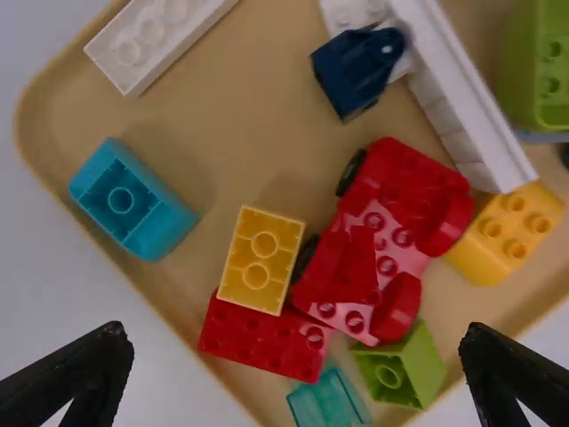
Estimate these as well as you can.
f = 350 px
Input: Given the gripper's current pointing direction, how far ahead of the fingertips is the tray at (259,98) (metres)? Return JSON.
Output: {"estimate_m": 0.127}
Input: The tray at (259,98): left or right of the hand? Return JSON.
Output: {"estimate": "left"}
